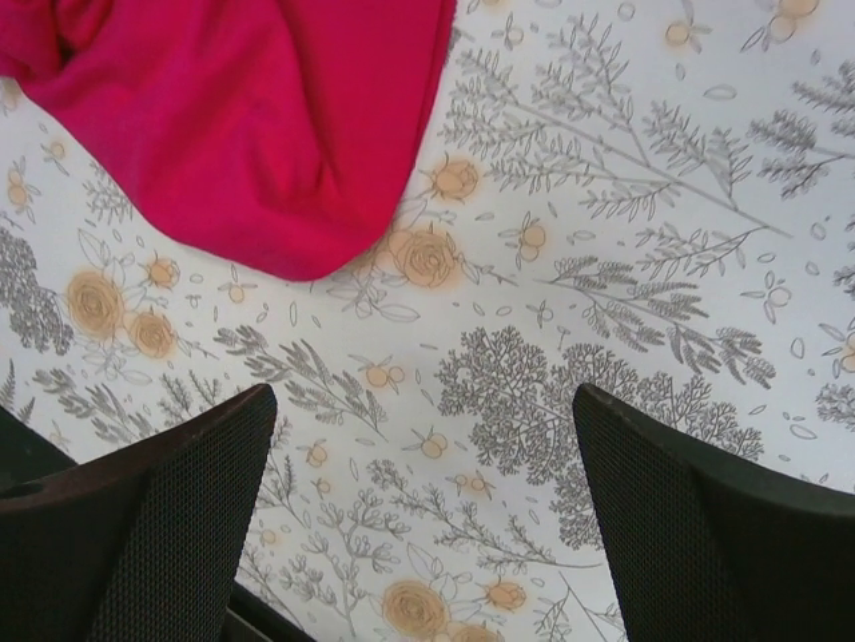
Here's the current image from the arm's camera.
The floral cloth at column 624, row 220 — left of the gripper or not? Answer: No.
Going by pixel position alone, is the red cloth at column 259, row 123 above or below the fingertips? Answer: Above.
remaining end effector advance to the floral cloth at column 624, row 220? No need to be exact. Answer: Approx. 102 mm.
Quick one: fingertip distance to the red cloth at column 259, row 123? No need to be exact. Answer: Approx. 158 mm.
